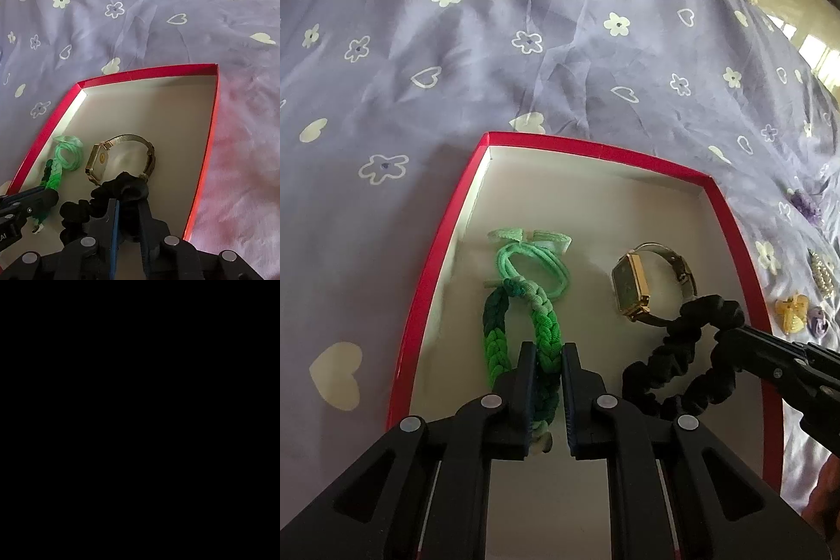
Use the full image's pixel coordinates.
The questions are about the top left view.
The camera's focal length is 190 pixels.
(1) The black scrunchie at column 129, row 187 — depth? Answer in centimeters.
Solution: Approximately 11.9 centimeters.
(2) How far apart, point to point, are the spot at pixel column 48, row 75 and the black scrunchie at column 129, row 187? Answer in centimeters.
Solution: Close to 34.8 centimeters.
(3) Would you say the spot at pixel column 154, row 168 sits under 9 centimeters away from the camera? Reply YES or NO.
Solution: NO
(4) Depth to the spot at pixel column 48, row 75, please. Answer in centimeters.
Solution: It's about 35.8 centimeters away.
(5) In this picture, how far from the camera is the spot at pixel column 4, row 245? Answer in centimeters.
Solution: Roughly 8.4 centimeters.
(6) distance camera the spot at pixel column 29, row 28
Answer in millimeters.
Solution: 386 millimeters or so.
